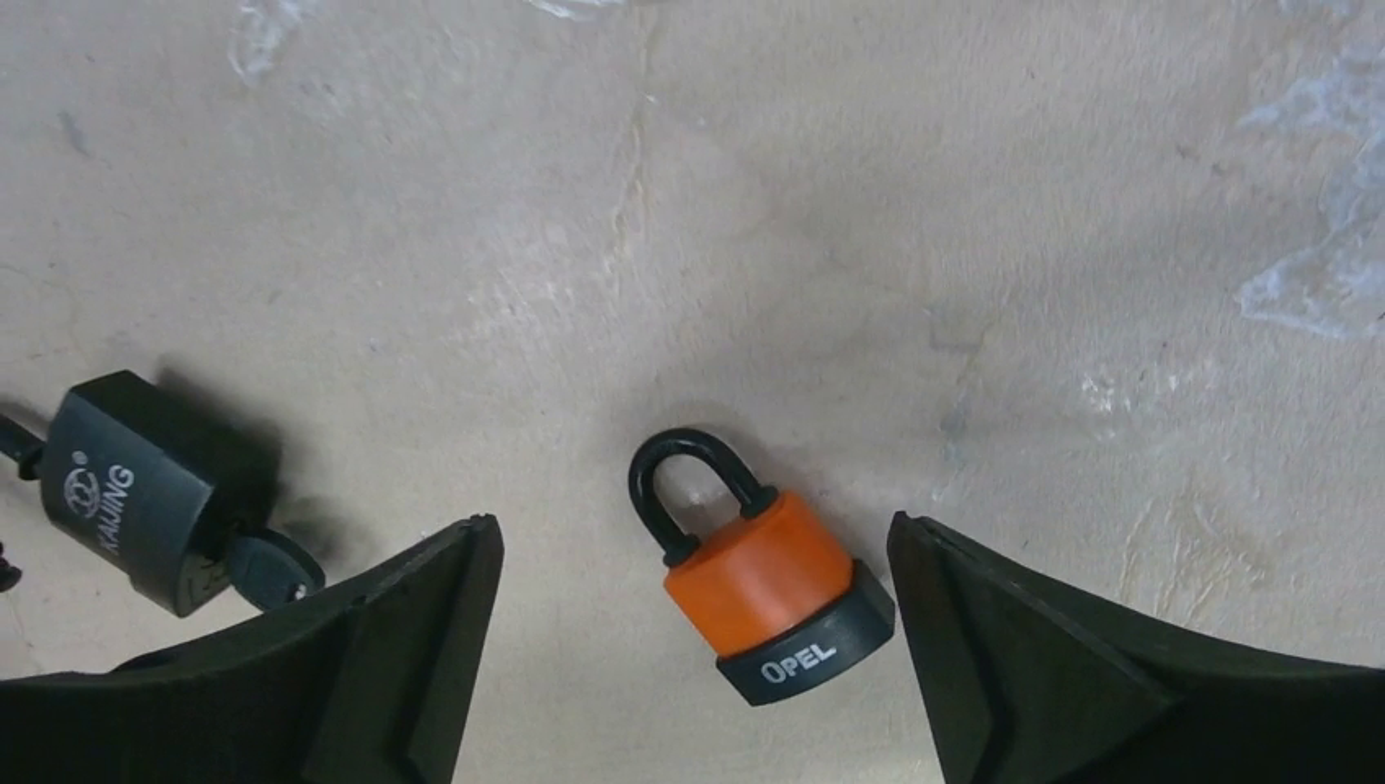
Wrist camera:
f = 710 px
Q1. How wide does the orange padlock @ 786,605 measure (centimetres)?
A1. Approximately 4.1 centimetres.

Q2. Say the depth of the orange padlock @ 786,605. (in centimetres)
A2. It's about 17.0 centimetres away.

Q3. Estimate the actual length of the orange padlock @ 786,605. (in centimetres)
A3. Somewhere around 7.2 centimetres.

